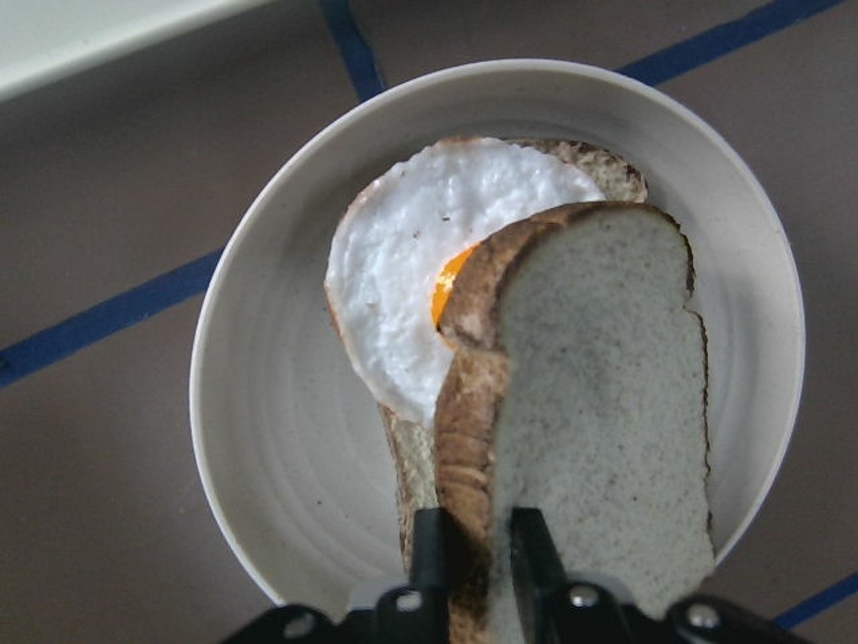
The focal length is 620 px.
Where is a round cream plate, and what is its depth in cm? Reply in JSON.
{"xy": [229, 404], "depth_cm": 18.2}
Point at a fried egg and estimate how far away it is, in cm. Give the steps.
Location: (396, 256)
Edges: (352, 363), (520, 146)
Span in pixels = √((520 − 352)² + (363 − 146)²) = 274 px
True span ≈ 8.0 cm
Distance = focal length × true span ÷ span in pixels = 620 × 8.0 ÷ 274 = 18.1 cm
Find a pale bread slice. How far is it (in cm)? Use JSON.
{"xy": [590, 444], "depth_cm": 15.6}
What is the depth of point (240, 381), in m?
0.184
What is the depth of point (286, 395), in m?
0.197
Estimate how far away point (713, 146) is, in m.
0.189
